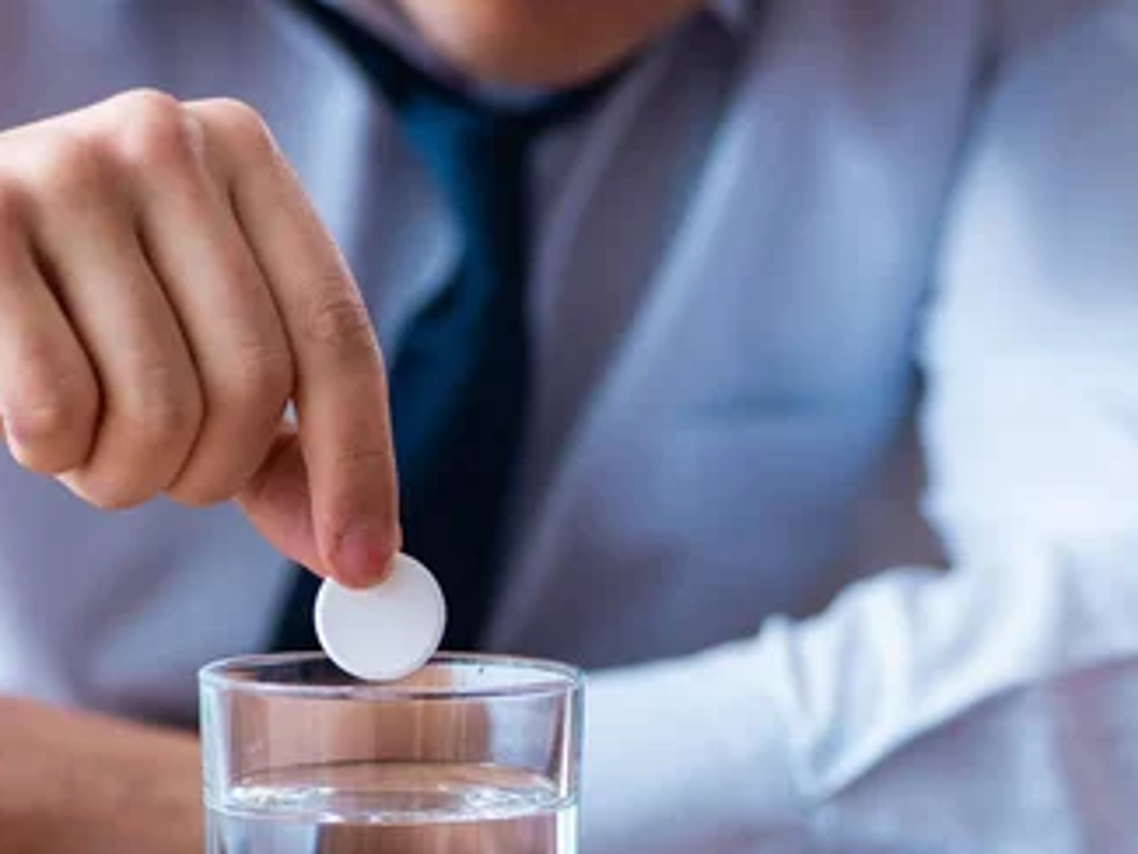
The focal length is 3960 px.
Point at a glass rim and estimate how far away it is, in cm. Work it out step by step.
Position in the image: (393, 691)
Opposite edges: (201, 677), (583, 684)
Size in the image = sqrt((583 - 201)^2 + (684 - 677)^2) = 382 px
Physical size: about 7.6 cm
Distance = focal length * physical size / size in the image = 3960 * 7.6 / 382 = 78.8 cm
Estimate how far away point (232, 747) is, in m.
0.78
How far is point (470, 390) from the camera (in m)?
1.15
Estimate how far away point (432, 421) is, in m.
1.14
